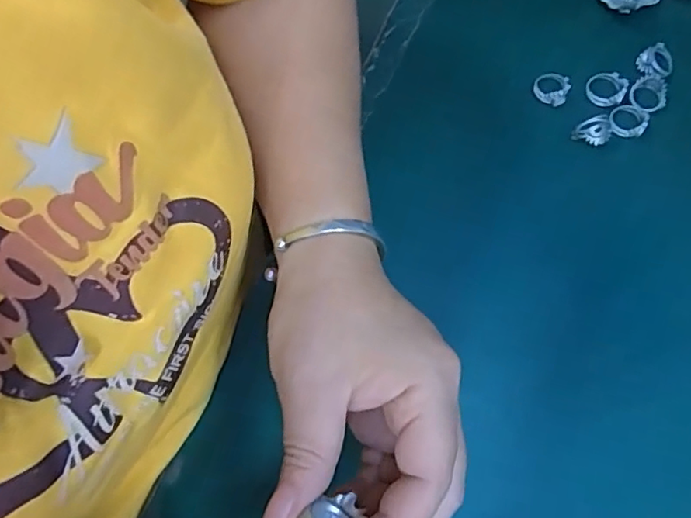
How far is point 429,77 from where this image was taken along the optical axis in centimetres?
34.5

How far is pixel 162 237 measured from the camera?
195 millimetres

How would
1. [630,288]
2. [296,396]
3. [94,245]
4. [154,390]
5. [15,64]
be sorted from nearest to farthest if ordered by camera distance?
1. [15,64]
2. [94,245]
3. [296,396]
4. [154,390]
5. [630,288]

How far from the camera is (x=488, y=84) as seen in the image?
340 millimetres

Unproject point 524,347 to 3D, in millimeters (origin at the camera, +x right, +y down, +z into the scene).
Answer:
(100, 49, 300)

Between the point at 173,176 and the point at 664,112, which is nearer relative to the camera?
the point at 173,176

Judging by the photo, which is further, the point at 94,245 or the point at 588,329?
the point at 588,329

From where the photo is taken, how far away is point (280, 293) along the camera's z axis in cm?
22.2

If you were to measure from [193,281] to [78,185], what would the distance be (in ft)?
0.205

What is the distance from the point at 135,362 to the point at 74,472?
1.64 inches

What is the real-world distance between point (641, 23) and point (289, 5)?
0.231 metres

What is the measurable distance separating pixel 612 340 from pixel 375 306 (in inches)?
6.37

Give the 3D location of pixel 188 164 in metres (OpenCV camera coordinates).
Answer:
(-0.053, -0.033, 0.197)

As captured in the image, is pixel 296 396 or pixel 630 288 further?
pixel 630 288

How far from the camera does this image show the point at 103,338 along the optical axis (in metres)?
0.203

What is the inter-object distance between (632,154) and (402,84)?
0.484 feet

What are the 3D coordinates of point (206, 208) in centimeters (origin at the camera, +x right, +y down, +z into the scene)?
(-5.0, -1.9, 21.0)

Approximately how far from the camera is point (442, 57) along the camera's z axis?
13.76 inches

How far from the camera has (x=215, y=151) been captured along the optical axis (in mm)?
209

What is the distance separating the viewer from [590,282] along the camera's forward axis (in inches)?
11.74

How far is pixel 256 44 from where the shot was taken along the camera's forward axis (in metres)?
0.256

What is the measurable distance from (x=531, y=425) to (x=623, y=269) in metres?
0.101

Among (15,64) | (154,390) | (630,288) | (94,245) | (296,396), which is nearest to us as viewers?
(15,64)
